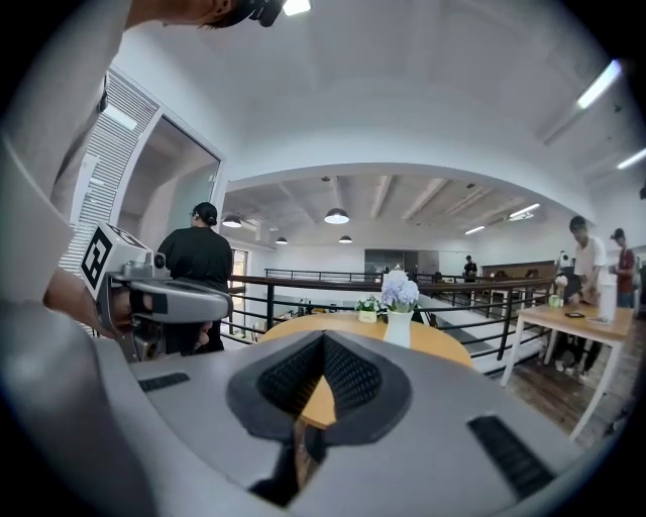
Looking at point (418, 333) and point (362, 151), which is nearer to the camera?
point (418, 333)

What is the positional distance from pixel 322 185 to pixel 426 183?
2917mm

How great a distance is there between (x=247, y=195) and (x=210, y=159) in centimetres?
314.3

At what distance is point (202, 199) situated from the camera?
53.64 inches

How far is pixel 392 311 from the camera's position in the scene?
0.402 meters

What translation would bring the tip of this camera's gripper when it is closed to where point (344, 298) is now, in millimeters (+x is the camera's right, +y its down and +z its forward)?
(876, 1626, 5996)

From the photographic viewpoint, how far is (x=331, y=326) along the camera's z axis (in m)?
0.862

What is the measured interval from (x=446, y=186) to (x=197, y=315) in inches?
199.52

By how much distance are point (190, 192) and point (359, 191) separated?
4366mm

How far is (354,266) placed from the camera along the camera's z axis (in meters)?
6.337

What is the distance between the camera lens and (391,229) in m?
6.066

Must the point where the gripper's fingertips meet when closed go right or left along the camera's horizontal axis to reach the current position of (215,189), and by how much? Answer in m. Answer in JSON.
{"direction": "left", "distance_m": 1.187}

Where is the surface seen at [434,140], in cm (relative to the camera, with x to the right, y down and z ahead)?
(120.8, -127.3, 119.0)

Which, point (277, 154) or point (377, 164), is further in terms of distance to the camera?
point (277, 154)

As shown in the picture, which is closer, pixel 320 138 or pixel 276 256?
pixel 320 138

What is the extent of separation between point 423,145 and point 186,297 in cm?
200.5

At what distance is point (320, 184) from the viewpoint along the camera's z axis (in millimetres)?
3900

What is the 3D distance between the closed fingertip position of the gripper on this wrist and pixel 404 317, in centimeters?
37.4

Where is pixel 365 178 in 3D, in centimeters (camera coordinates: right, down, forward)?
(116.5, -218.9, 383.2)

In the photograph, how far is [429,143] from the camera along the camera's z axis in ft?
3.925

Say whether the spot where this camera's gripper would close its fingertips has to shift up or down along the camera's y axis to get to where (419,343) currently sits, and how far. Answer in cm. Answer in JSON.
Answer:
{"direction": "down", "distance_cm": 35.7}

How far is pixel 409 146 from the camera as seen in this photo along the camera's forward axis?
1236 mm

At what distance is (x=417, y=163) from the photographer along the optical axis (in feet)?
3.926

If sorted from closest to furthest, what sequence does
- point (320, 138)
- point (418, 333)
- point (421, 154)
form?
point (418, 333)
point (421, 154)
point (320, 138)

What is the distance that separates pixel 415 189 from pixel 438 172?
333.2cm

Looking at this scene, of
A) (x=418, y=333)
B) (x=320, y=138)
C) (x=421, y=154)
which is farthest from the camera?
(x=320, y=138)

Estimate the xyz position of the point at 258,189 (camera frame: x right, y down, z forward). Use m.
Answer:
(-1.810, -1.915, 3.865)
